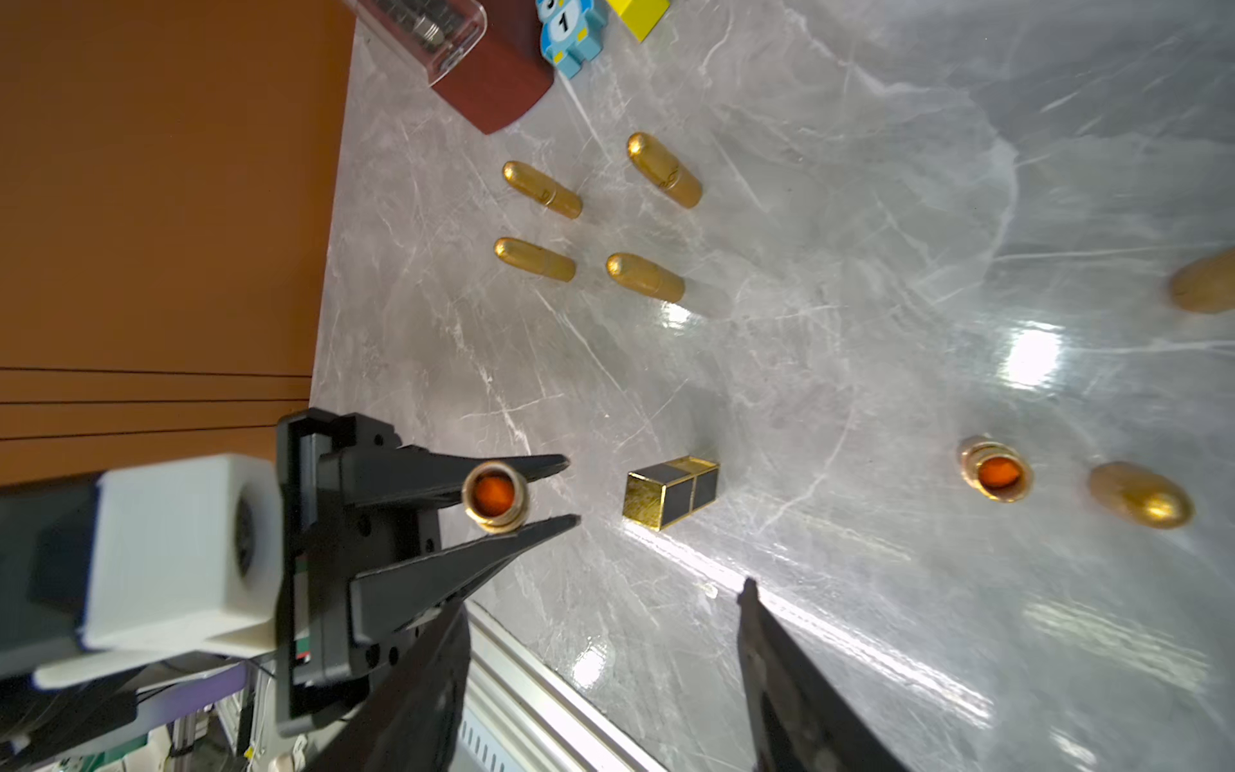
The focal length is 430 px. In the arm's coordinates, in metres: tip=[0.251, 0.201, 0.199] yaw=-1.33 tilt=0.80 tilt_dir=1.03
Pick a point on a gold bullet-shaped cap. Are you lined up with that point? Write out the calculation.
Gold bullet-shaped cap: at (649, 154)
Spot straight below the gripper: (801, 491)
Gap right in the picture ≈ -0.061 m
Gap up in the picture ≈ 0.175 m
Picture right, in the arm's axes = (cos(yaw), sin(yaw)) = (cos(-1.33), sin(-1.33)) = (0.238, -0.971)
Picture up, in the arm's axes = (-sin(yaw), cos(yaw)) = (0.971, 0.238)
Move = gap right · picture right + gap up · picture up = -0.061 · (0.238, -0.971) + 0.175 · (0.971, 0.238) = (0.155, 0.101) m
Goal = tip + move = (0.251, 0.201) + (0.155, 0.101) = (0.406, 0.302) m
Distance to move = √(0.155² + 0.101²) = 0.185 m
Lined up (within 0.02 m)? 0.185 ≥ 0.02, so no
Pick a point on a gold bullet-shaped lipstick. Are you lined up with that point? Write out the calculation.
Gold bullet-shaped lipstick: at (525, 255)
Spot straight below the gripper: (801, 491)
Gap right in the picture ≈ -0.166 m
Gap up in the picture ≈ 0.144 m
Picture right, in the arm's axes = (cos(yaw), sin(yaw)) = (cos(-1.33), sin(-1.33)) = (0.238, -0.971)
Picture up, in the arm's axes = (-sin(yaw), cos(yaw)) = (0.971, 0.238)
Move = gap right · picture right + gap up · picture up = -0.166 · (0.238, -0.971) + 0.144 · (0.971, 0.238) = (0.100, 0.195) m
Goal = tip + move = (0.251, 0.201) + (0.100, 0.195) = (0.351, 0.396) m
Distance to move = √(0.100² + 0.195²) = 0.219 m
Lined up (within 0.02 m)? 0.219 ≥ 0.02, so no
